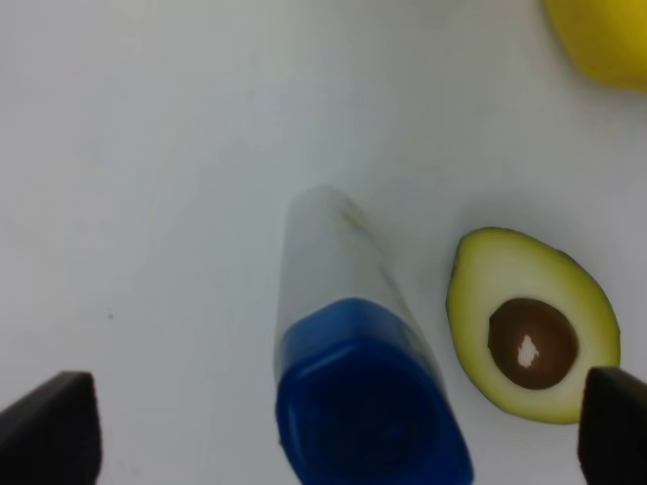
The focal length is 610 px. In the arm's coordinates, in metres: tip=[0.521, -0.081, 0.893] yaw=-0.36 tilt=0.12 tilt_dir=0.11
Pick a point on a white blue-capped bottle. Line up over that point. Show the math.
White blue-capped bottle: pixel (365, 416)
Where the gripper would land: (347, 402)
Gap right in the image: about 0.003 m
Gap up in the image: about -0.001 m
Image right, in the arm's axes = (cos(yaw), sin(yaw)) = (cos(-0.36), sin(-0.36)) = (0.936, -0.352)
Image up, in the arm's axes = (-sin(yaw), cos(yaw)) = (0.352, 0.936)
Move = gap right * image right + gap up * image up = 0.003 * (0.936, -0.352) + (-0.001) * (0.352, 0.936) = (0.002, -0.002) m
Goal = tip + move = (0.521, -0.081) + (0.002, -0.002) = (0.523, -0.083) m
Distance to move = sqrt(0.002^2 + (-0.002)^2) = 0.003 m
Already lined up (within 0.02 m)? 0.003 < 0.02, so yes
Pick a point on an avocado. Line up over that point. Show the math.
Avocado: pixel (533, 322)
Where the gripper would land: (347, 402)
Gap right in the image: about 0.091 m
Gap up in the image: about -0.041 m, ignoring height (the point only appears above the landing spot because of the viewpoint)
Image right, in the arm's axes = (cos(yaw), sin(yaw)) = (cos(-0.36), sin(-0.36)) = (0.936, -0.352)
Image up, in the arm's axes = (-sin(yaw), cos(yaw)) = (0.352, 0.936)
Move = gap right * image right + gap up * image up = 0.091 * (0.936, -0.352) + (-0.041) * (0.352, 0.936) = (0.071, -0.070) m
Goal = tip + move = (0.521, -0.081) + (0.071, -0.070) = (0.592, -0.151) m
Distance to move = sqrt(0.071^2 + (-0.070)^2) = 0.100 m
Already lined up (within 0.02 m)? 0.100 >= 0.02, so no
